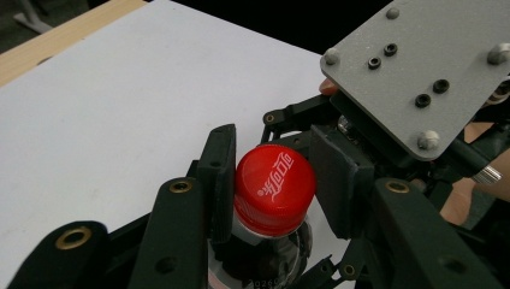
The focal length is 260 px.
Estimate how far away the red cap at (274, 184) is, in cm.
9.4
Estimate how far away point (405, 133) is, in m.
0.10
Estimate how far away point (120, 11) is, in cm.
53.0
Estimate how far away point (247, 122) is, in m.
0.36
